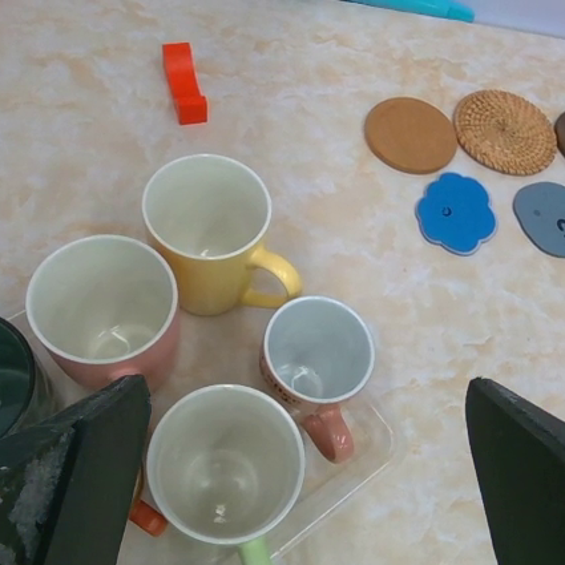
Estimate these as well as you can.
If I drag the yellow cup seen at column 205, row 200 straight toward the pinkish cup seen at column 319, row 351, which way does it move in the image, left or right? right
Would an arrow drawn from the gripper pointing away from the yellow cup seen at column 205, row 200 aim to the left or right? right
Suppose the image is mirrored across its vertical midline. Is the blue cloud coaster seen at column 456, row 216 then right or left of centre? left
Suppose another picture is butted against this photo's right edge. Is the blue cloud coaster seen at column 456, row 216 nearer that shared border than the opposite edge? yes
